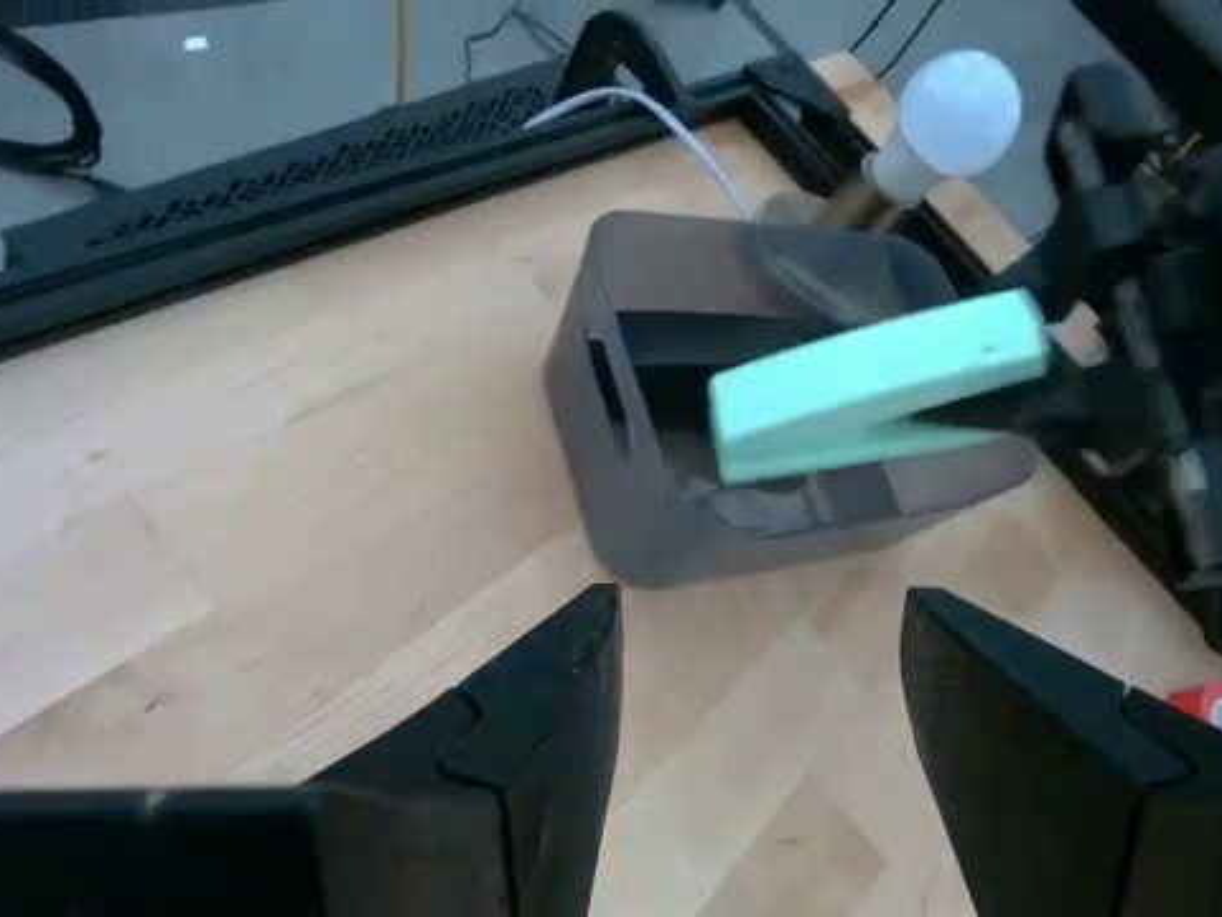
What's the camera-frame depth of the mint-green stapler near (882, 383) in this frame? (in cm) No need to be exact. 28
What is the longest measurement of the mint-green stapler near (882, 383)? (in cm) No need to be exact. 12
